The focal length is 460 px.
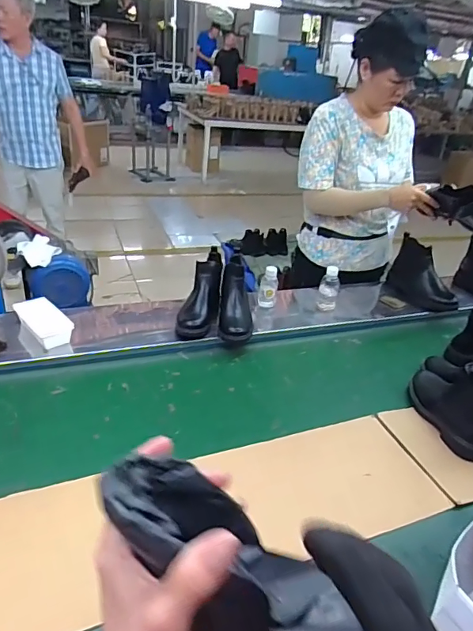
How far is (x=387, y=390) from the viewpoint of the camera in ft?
3.644

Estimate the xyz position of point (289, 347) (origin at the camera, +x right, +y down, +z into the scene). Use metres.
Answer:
(0.144, 0.088, 1.250)

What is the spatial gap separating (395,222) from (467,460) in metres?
0.734

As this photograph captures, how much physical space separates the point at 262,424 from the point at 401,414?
314 millimetres

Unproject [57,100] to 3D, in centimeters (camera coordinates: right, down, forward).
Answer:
(-100.3, -120.2, 255.0)

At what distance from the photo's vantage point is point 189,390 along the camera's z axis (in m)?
1.052

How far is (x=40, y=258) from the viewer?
5.487 ft

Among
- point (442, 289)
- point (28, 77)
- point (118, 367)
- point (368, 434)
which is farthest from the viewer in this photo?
point (28, 77)

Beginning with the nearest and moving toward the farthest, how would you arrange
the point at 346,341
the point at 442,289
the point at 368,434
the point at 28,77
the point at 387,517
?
1. the point at 387,517
2. the point at 368,434
3. the point at 346,341
4. the point at 442,289
5. the point at 28,77

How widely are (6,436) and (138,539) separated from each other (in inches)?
29.96

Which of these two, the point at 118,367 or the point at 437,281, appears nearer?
the point at 118,367

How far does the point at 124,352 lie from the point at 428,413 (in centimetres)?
72.4

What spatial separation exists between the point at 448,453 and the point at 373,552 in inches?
33.36

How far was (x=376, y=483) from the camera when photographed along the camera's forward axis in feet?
2.884

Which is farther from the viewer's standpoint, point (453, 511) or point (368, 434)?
point (368, 434)

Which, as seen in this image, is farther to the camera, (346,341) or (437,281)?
(437,281)

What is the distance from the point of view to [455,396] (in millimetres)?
974

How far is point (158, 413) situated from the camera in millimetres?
977

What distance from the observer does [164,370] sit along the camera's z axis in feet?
3.584

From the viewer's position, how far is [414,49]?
4.071 feet

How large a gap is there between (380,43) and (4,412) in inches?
53.09

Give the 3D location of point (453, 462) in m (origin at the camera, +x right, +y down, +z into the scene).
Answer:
(0.446, 0.301, 0.935)

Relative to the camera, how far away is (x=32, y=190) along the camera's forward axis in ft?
8.705
